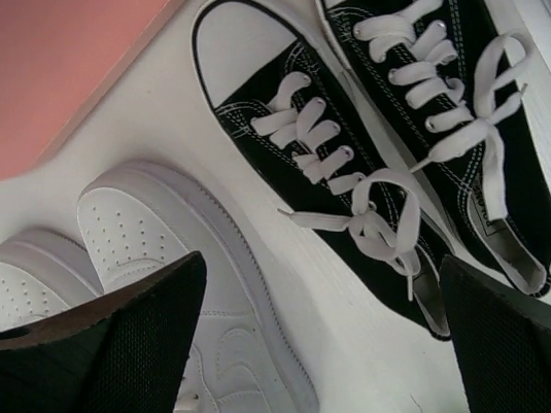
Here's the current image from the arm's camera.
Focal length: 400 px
Operator: which object is farther from the fingertips, the black sneaker at (410, 26) or the pink board at (73, 21)? just the name please.
Robot: the pink board
Operator: What horizontal direction, left or right, takes the pink board at (73, 21) to the white sneaker at (247, 393) in this picture?
Robot: right
Operator: If someone slid the white sneaker at (247, 393) over to the black sneaker at (410, 26), would it travel up or down in the frame?
Robot: up
